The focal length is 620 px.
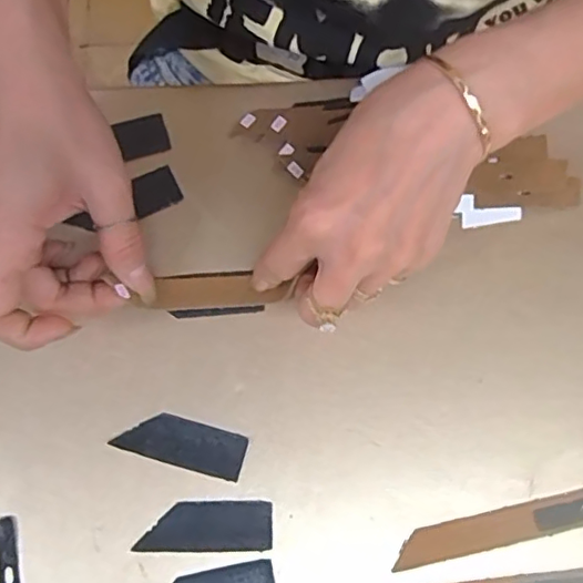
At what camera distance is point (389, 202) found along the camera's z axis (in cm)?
25.6

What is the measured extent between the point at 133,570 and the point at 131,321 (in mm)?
122

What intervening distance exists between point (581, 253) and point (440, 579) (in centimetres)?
18.1

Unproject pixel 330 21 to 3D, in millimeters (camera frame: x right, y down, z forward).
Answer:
(20, -139, 330)

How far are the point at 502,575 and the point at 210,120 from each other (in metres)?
0.281

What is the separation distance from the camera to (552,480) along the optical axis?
30.2 centimetres

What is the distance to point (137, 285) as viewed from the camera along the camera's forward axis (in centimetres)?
31.0

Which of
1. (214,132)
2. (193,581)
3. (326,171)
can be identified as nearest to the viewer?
(326,171)

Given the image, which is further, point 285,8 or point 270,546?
point 285,8

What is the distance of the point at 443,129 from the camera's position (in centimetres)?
25.9

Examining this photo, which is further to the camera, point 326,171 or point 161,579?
point 161,579

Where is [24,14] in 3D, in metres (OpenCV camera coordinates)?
(-0.113, -0.117, 0.268)

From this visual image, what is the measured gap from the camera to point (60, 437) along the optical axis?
1.011 feet

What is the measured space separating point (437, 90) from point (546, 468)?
0.186 metres

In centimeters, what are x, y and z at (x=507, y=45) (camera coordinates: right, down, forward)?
(8.7, -9.9, 25.9)

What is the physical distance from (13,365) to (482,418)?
0.784 ft

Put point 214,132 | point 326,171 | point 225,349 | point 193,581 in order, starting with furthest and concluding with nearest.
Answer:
1. point 214,132
2. point 225,349
3. point 193,581
4. point 326,171

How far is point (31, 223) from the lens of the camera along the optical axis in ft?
0.866

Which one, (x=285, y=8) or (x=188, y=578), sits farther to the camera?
(x=285, y=8)

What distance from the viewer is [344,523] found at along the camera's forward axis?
29.9 cm

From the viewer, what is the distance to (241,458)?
30.6 centimetres

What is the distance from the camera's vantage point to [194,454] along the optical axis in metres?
0.308

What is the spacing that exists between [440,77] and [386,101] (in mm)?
23
